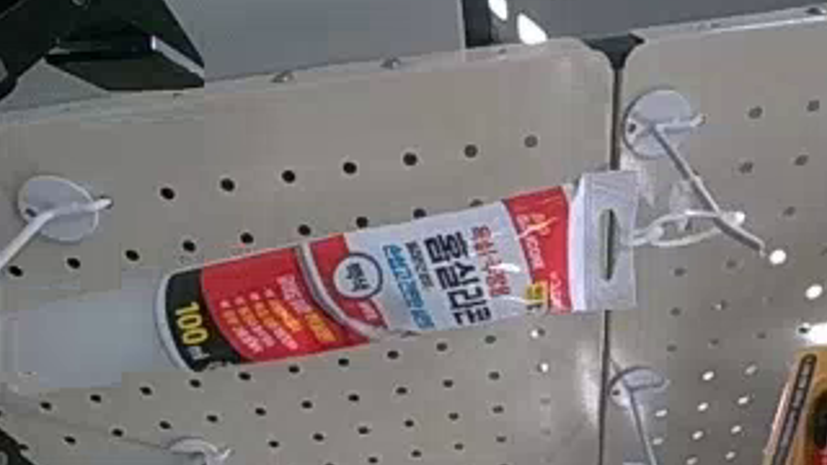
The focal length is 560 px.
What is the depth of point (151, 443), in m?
0.343
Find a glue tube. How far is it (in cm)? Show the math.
Location: (497, 262)
Edges: (392, 224), (409, 334)
Size in pixels = sqrt((409 - 392)^2 + (334 - 224)^2) = 111 px
Actual size: about 3.8 cm
Distance = focal length * actual size / size in pixels = 560 * 3.8 / 111 = 19.2 cm
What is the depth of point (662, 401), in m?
0.372
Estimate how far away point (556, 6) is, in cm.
27.4
